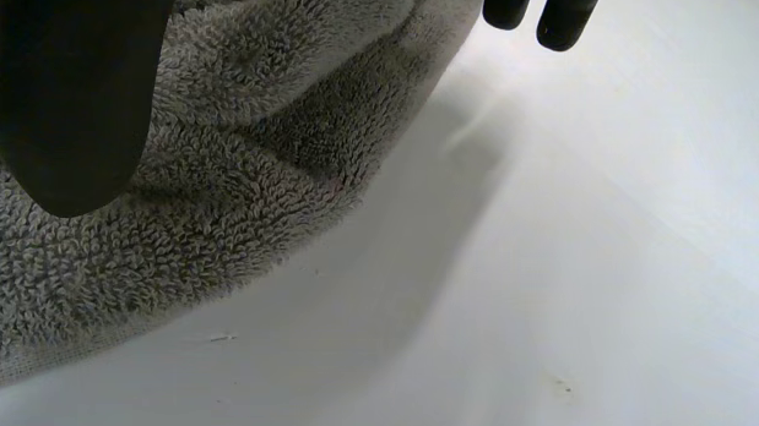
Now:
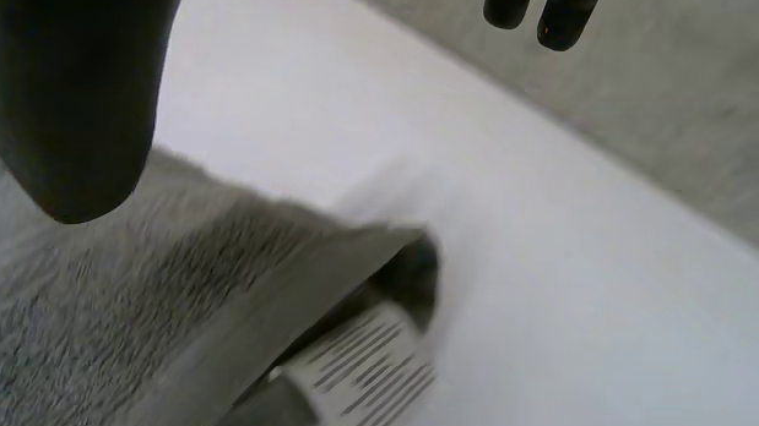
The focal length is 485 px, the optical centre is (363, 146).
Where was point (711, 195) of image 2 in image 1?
out of view
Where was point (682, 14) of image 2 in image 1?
out of view
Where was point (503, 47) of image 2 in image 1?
out of view
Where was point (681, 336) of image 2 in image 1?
[740, 30]
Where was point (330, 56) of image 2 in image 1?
out of view
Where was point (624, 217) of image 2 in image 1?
out of view
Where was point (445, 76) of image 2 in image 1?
out of view
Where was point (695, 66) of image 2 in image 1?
out of view
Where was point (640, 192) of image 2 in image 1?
out of view
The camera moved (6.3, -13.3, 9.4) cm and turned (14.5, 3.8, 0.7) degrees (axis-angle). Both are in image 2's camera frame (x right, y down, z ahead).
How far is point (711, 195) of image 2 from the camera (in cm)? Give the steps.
Match in image 1: out of view, so can't triangulate
Estimated depth ≈ 52.7 cm
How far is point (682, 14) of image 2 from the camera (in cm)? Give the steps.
Match in image 1: out of view, so can't triangulate
Estimated depth ≈ 48.6 cm
